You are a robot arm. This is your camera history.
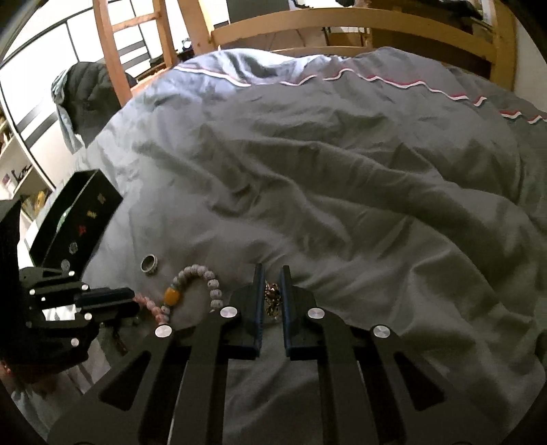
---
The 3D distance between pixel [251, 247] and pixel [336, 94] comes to twenty-five centimetres.
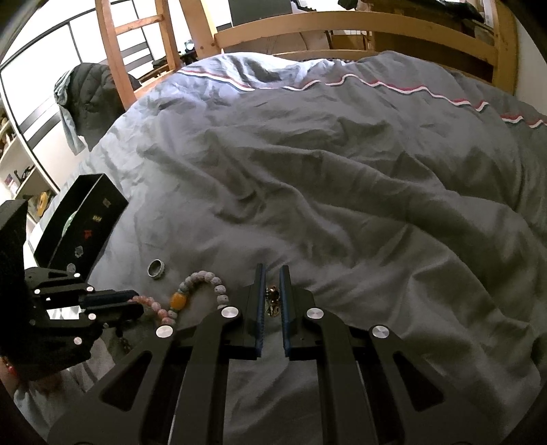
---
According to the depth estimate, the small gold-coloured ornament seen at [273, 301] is eleven centimetres from the camera.
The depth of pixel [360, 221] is fifteen centimetres.
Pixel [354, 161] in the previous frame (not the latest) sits sixteen centimetres from the camera.
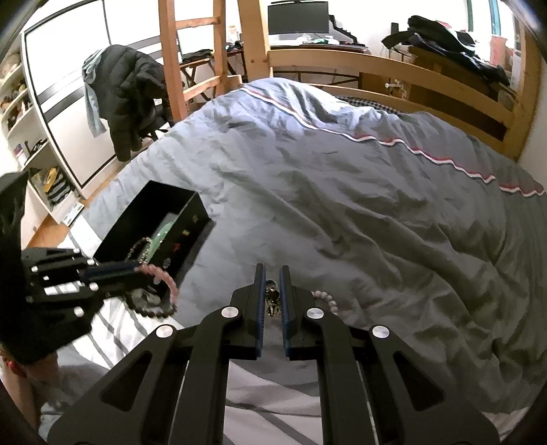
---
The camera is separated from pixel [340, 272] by twenty-six centimetres.
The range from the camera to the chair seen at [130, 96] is ninety-one centimetres.
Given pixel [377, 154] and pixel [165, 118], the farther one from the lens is pixel [165, 118].
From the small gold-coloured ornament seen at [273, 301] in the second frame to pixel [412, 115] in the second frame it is twenty-eight centimetres.
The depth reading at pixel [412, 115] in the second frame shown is twenty-one centimetres.
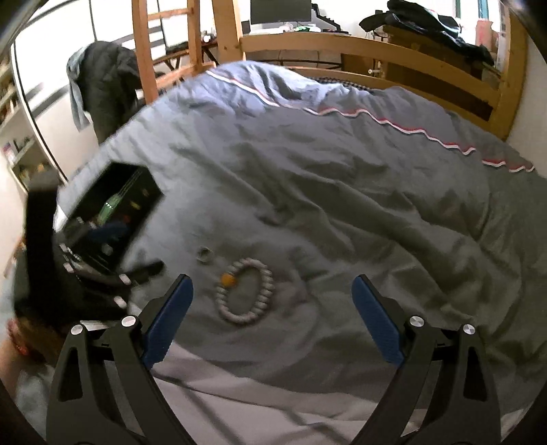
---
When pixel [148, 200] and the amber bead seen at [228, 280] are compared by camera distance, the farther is pixel [148, 200].
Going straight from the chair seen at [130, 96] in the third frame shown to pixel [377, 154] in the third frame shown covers one hundred thirty-eight centimetres.
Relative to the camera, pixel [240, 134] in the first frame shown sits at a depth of twenty-two centimetres.
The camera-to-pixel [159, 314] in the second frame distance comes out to fourteen centimetres.
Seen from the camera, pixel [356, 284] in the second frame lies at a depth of thirteen centimetres.
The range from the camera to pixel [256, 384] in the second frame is eleven centimetres.
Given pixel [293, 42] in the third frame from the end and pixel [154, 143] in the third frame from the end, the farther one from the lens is pixel [293, 42] in the third frame from the end.
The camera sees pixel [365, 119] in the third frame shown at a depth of forty-seven centimetres.
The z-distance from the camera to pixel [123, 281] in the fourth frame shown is fourteen centimetres.
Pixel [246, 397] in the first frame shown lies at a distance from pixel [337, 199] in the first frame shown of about sixteen centimetres.
